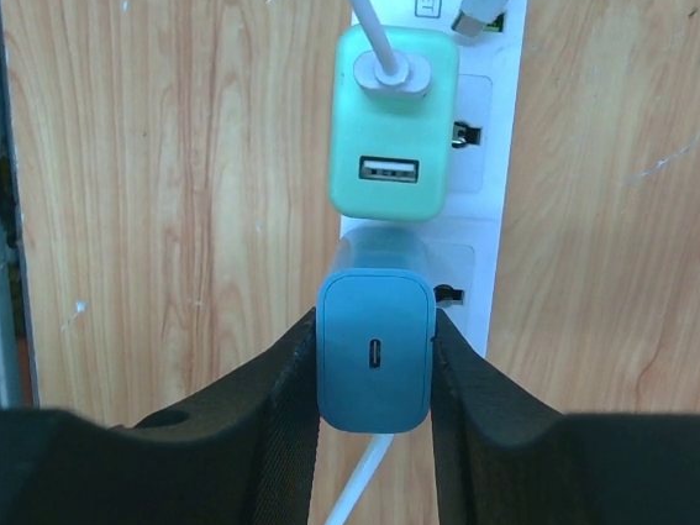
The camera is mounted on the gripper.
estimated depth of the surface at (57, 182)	20 centimeters
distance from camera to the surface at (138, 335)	22 centimeters
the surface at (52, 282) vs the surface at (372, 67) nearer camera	the surface at (372, 67)
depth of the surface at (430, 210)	11 centimeters
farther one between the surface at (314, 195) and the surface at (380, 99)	the surface at (314, 195)
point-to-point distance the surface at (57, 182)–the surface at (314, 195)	9 centimeters
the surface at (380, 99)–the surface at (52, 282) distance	16 centimeters
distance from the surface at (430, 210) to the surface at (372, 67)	3 centimeters
